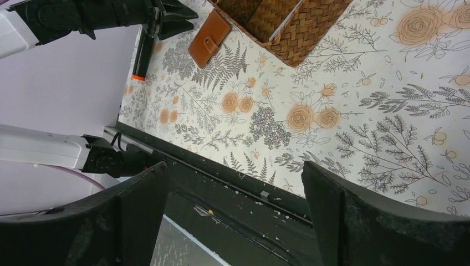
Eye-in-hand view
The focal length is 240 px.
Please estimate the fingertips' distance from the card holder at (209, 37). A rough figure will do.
around 40 cm

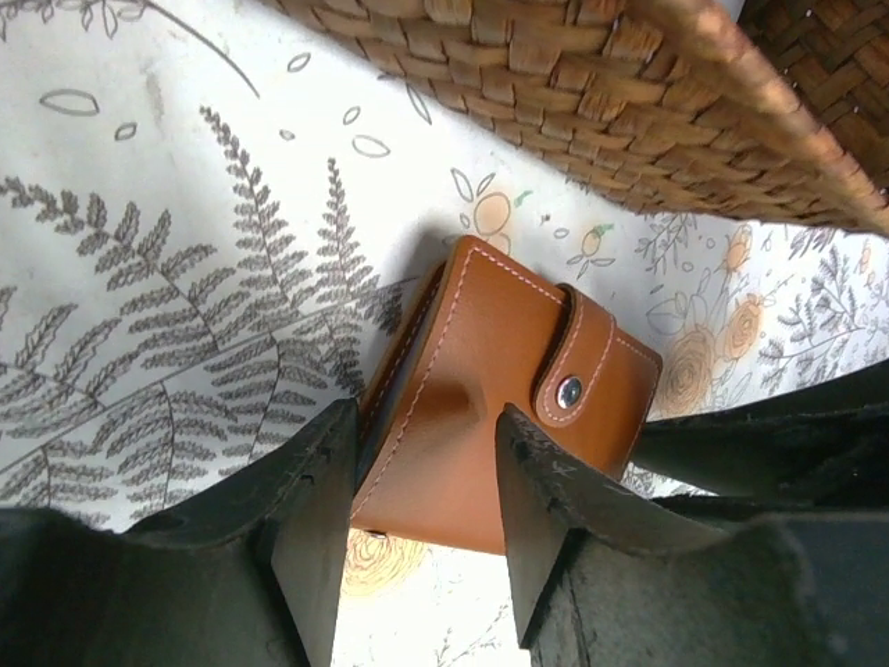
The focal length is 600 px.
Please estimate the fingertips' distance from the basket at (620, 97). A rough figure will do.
around 8 cm

